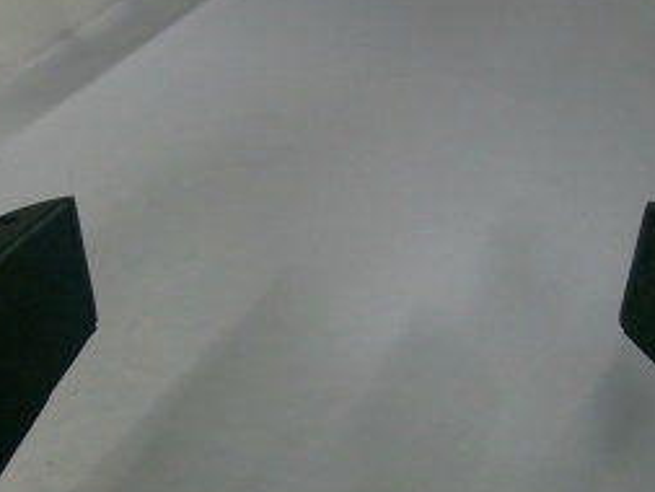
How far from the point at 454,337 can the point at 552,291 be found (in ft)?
0.087

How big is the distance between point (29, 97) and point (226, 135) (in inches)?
2.59

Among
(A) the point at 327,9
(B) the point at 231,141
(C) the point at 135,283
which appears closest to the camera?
(C) the point at 135,283

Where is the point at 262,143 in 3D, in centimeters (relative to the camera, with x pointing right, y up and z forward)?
(-1.8, 2.9, 15.8)

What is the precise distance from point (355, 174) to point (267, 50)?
0.056 meters

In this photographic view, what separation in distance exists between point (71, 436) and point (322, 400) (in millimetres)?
55

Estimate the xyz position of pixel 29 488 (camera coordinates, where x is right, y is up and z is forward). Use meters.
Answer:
(-0.062, -0.050, 0.116)

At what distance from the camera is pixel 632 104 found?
0.160 meters

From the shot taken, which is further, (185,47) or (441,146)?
(185,47)

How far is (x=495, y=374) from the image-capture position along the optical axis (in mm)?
124

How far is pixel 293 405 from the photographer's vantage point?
0.123 m

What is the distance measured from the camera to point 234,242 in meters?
0.143

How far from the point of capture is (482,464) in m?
0.115

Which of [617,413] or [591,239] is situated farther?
[591,239]

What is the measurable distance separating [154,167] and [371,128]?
6.2 cm

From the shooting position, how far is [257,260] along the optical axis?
140mm

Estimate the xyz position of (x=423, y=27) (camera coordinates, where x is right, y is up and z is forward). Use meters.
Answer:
(0.031, 0.070, 0.179)

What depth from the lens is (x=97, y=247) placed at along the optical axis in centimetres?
14.4

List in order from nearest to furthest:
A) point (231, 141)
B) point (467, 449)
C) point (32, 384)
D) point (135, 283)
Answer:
point (32, 384) < point (467, 449) < point (135, 283) < point (231, 141)

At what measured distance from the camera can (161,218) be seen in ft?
0.483

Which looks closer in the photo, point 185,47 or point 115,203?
point 115,203

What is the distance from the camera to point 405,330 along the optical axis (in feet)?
0.427

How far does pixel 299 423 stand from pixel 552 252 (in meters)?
0.073
